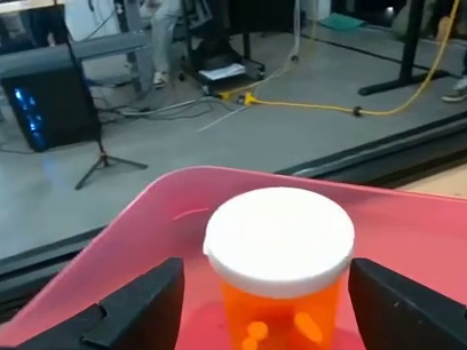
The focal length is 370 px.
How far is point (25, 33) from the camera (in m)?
2.313
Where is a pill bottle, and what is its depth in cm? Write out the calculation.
Pixel: (278, 244)
Endpoints: (221, 279), (336, 303)
Size in pixels = √((336 − 221)² + (303 − 279)²) = 117 px
True size ≈ 3.5 cm
Depth = focal length × true size / size in pixels = 370 × 3.5 / 117 = 11.1 cm
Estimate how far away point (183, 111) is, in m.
2.541
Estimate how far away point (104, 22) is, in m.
2.648
